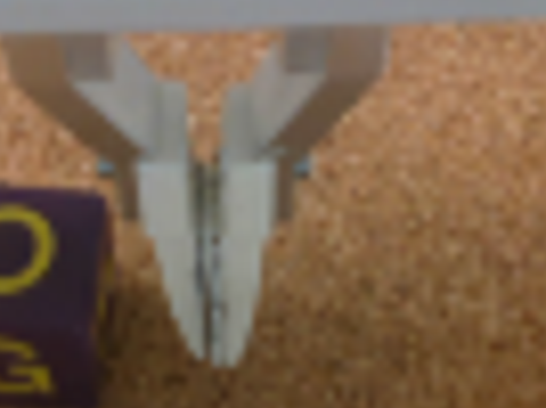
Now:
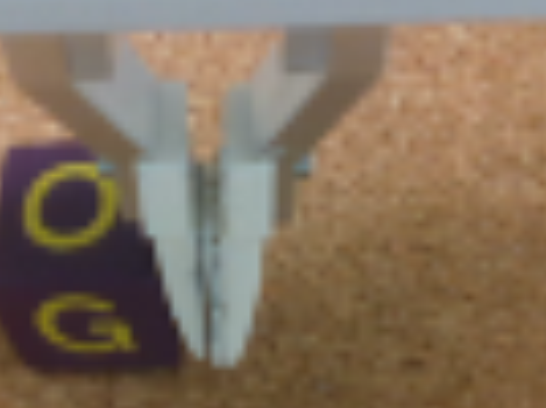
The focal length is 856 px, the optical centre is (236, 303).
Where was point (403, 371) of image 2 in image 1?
[164, 383]
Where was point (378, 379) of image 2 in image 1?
[139, 392]
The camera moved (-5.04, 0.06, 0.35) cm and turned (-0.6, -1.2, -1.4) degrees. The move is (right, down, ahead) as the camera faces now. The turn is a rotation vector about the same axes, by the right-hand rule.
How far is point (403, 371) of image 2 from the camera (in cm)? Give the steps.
Match in image 1: (164, 383)
Lens distortion: small
Without the rotation = (164, 383) rotated by (0.6, 1.2, 1.4) degrees = (180, 372)
Parallax in x = 180 - 403 = -223 px
Pixels from centre = 180 - 236 = -56 px
Depth = (focal length × move right - pixels from centre × move ahead) / parallax = (856 × (-5.04) - (-56) × 0.35) / (-223) = (-4314.24 - (-19.6)) / (-223) = -4294.64 / (-223) = 19.3 cm
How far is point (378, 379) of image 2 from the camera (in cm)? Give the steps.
Match in image 1: (139, 392)
Lens distortion: small
Without the rotation = (139, 392) rotated by (0.6, 1.2, 1.4) degrees = (155, 381)
Parallax in x = 155 - 378 = -223 px
Pixels from centre = 155 - 236 = -81 px
Depth = (focal length × move right - pixels from centre × move ahead) / parallax = (856 × (-5.04) - (-81) × 0.35) / (-223) = (-4314.24 - (-28.35)) / (-223) = -4285.89 / (-223) = 19.2 cm
